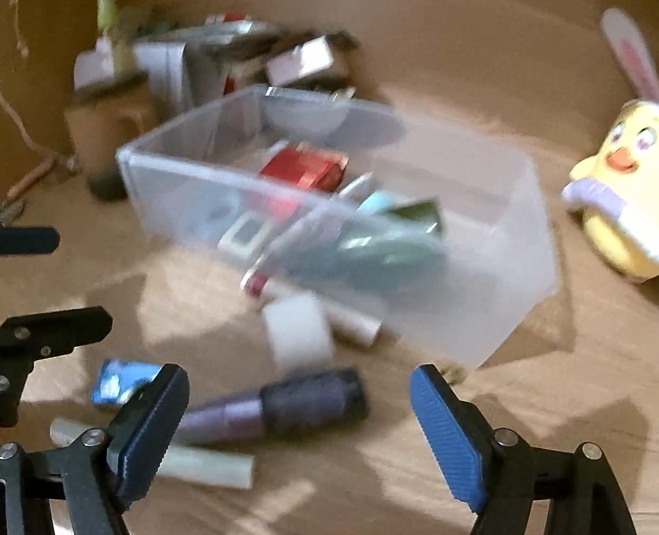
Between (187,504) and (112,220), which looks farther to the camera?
(112,220)

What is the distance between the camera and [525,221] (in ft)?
0.603

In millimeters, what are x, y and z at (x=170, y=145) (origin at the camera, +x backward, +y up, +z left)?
(-212, 91, 114)

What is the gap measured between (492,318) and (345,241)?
78 mm

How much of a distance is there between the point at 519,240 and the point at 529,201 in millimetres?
27

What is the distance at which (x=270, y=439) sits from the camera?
0.446 ft

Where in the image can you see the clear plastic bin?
[507, 271]

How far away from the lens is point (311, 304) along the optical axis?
0.490 ft

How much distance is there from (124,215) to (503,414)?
32.2cm

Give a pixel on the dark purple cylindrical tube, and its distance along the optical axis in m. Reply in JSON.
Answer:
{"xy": [281, 404], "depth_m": 0.127}

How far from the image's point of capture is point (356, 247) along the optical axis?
150 millimetres

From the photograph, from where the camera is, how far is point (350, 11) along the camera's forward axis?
302 millimetres

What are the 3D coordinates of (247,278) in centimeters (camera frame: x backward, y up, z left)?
(-19.0, -0.6, 4.8)

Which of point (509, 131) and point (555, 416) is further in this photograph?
point (509, 131)

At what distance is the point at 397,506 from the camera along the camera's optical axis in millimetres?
115

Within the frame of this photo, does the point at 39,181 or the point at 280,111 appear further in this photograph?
the point at 39,181

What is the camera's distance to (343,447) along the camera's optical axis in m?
0.136

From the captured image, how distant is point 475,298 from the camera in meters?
0.138

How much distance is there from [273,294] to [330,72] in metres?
0.262
